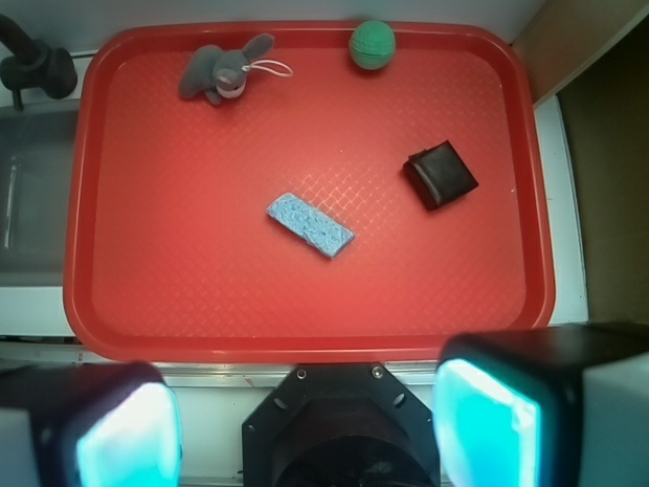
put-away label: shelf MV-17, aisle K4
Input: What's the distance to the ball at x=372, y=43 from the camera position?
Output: It's roughly 30.8 centimeters from the lens.
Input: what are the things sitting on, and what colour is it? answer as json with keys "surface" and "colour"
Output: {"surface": "tray", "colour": "red"}
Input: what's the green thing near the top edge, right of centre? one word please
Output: ball
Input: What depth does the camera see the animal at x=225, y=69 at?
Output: Depth: 28.2 centimeters.
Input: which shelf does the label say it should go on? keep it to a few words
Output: shelf MV-17
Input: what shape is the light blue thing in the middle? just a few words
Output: a flat rectangular strip
